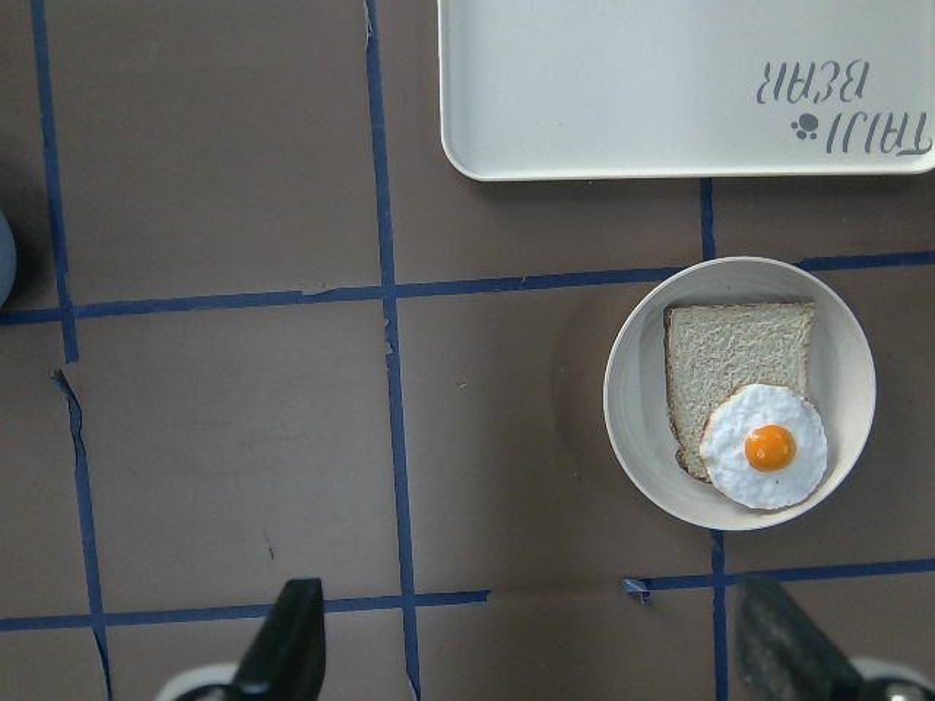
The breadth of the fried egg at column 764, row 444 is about 9.3 cm.
